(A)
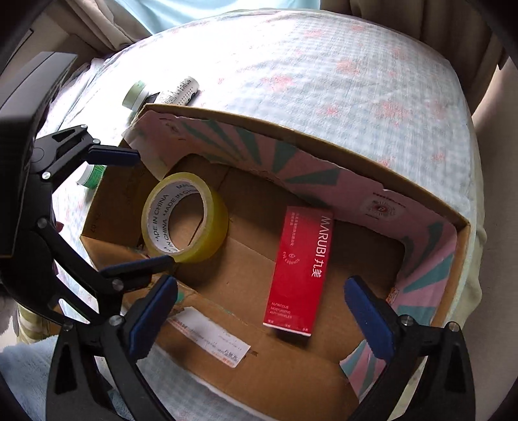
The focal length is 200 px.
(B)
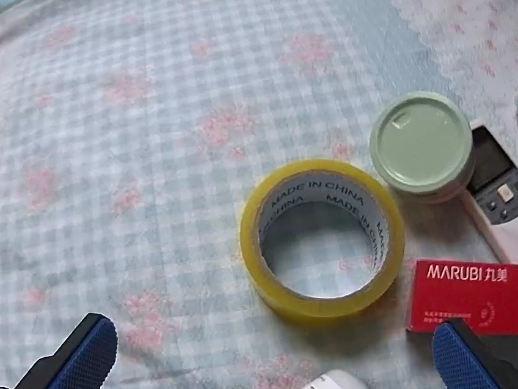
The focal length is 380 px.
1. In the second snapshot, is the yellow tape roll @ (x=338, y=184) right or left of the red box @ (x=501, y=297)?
left
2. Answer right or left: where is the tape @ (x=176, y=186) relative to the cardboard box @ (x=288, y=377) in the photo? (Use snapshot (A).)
left
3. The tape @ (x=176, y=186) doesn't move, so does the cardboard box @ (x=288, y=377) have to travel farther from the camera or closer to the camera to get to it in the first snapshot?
farther
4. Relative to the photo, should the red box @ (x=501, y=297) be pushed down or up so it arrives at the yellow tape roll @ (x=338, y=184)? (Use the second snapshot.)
up
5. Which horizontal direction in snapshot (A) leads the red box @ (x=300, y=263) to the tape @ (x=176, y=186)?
left
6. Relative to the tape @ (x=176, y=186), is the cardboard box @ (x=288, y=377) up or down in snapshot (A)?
down
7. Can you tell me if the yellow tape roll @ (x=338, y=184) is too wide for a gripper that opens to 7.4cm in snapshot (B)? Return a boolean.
true
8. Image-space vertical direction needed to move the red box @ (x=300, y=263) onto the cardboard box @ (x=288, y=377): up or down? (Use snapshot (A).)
down
